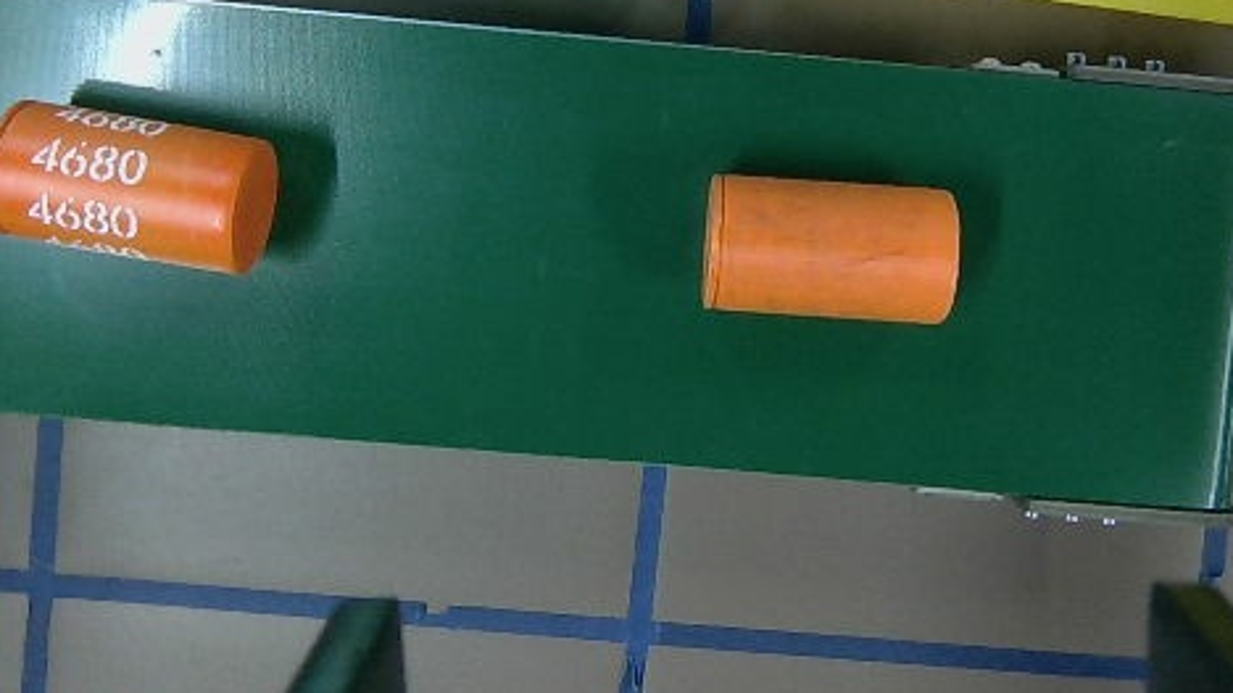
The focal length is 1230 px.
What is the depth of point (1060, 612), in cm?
51.7
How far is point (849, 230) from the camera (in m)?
0.409
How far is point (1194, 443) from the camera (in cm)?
44.1
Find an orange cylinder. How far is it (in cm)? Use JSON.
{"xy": [82, 177], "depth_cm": 40.0}
